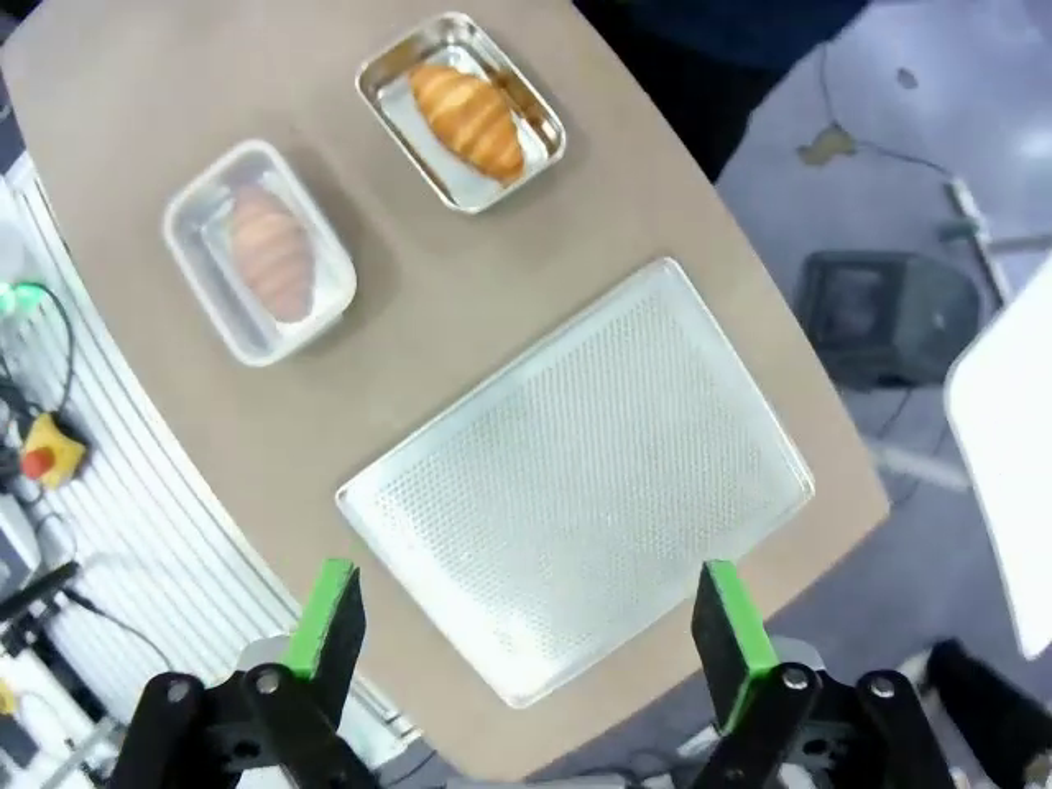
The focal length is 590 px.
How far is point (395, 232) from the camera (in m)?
0.539
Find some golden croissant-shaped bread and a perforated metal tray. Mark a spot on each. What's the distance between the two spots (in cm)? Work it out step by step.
Golden croissant-shaped bread: at (466, 110), depth ≈ 48.6 cm
Perforated metal tray: at (553, 513), depth ≈ 57.8 cm
Offset in the image plane ≈ 37.9 cm
Depth offset = 57.8 - 48.6 = 9.2 cm
Distance = √(offset in the image plane² + depth offset²) = √(37.9² + 9.2²) = 39.0 cm
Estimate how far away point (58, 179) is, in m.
0.499
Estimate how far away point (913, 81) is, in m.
1.448
